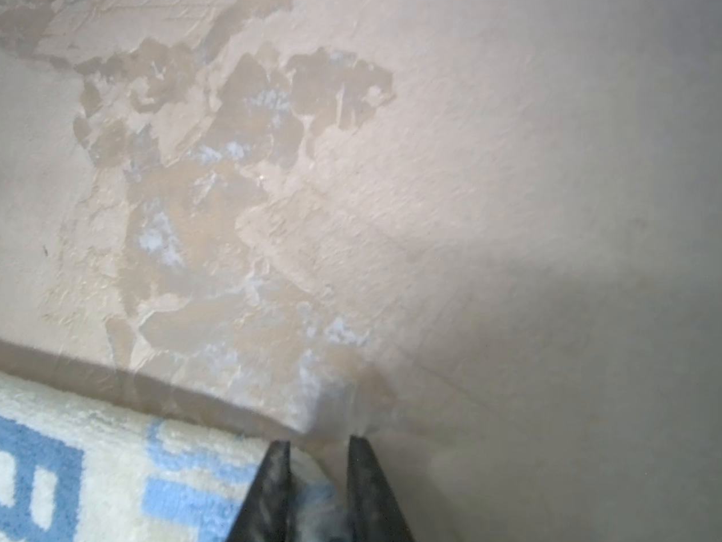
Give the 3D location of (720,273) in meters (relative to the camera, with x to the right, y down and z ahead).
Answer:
(0.077, 0.000, 0.093)

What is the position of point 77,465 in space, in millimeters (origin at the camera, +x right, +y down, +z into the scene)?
(-81, 52, 105)

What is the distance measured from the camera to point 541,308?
9.9cm

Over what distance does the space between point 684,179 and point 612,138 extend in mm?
17

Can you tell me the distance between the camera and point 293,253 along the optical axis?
11.4 centimetres

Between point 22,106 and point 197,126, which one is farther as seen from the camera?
point 22,106

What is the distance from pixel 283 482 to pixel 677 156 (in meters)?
0.112

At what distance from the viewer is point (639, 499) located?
0.090 m

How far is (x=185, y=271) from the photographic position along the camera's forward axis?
121mm

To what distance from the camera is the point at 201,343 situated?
0.116 meters

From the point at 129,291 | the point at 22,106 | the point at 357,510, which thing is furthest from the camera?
the point at 22,106

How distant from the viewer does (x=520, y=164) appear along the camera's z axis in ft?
0.343

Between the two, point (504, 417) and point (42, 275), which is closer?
point (504, 417)

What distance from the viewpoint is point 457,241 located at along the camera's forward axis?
0.345ft

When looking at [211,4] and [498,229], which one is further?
[211,4]

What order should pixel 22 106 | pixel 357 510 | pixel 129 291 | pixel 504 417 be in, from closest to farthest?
1. pixel 357 510
2. pixel 504 417
3. pixel 129 291
4. pixel 22 106

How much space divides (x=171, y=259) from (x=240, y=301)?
0.030 m

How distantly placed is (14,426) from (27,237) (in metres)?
0.068

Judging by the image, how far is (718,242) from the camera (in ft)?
0.308

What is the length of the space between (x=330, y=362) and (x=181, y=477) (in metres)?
0.048

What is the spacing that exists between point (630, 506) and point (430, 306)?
0.182 feet

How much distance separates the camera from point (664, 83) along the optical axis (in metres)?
0.100

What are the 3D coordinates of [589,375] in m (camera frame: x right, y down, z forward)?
(0.051, 0.022, 0.095)
